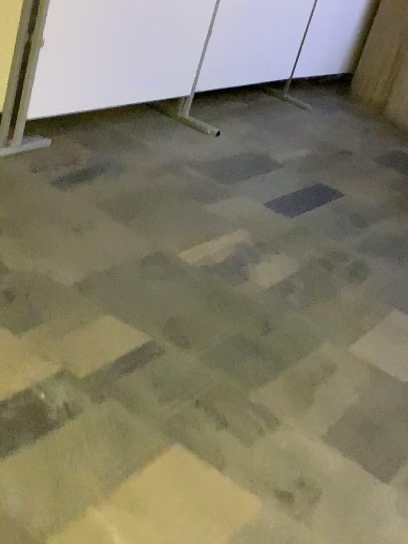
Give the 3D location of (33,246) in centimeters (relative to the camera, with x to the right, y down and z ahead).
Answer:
(-53, -8, 272)

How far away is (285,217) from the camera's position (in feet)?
11.6

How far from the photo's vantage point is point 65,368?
7.22 feet

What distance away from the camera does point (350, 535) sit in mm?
1935

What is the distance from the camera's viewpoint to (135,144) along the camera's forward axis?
12.5 ft

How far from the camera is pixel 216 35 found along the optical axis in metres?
4.30

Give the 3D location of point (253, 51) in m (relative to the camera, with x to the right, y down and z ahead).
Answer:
(0.27, -1.22, 4.70)

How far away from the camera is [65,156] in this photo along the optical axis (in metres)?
3.46

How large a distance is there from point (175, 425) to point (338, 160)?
267 centimetres

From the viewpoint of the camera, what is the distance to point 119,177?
3431 millimetres

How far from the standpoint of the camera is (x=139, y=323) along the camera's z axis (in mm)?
2496

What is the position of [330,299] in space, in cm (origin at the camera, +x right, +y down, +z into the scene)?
(44, 9, 298)

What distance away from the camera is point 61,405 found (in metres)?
2.07
